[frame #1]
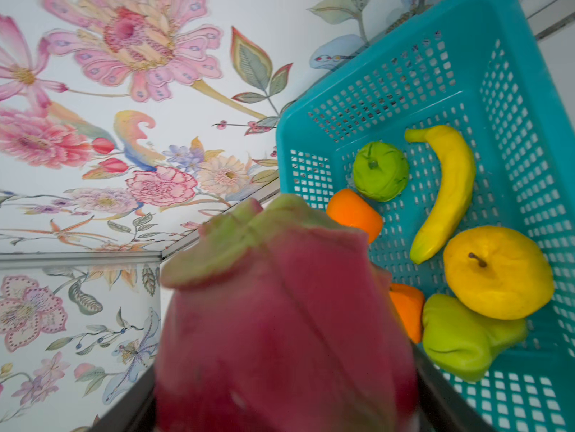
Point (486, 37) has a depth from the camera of 21.6cm.
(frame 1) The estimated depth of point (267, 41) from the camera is 25.4cm.
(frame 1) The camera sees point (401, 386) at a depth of 6.6cm.
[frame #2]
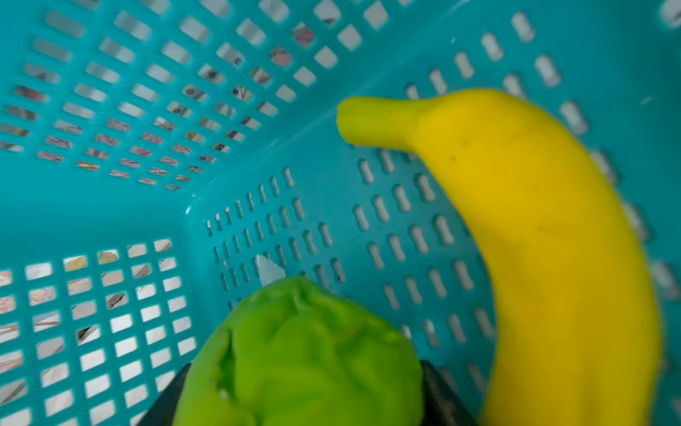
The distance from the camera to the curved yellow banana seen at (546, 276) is 7.2cm.
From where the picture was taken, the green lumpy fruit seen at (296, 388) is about 6.5cm away.
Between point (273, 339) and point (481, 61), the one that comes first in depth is point (273, 339).
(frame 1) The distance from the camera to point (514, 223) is 24.5cm.
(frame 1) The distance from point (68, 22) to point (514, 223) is 45.4cm.
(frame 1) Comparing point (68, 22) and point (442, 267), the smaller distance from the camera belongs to point (68, 22).
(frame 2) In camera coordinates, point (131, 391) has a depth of 14.1cm.
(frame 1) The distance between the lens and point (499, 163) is 25.2cm.
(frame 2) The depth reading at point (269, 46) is 10.3cm.
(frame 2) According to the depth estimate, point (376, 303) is 12.8cm from the camera.
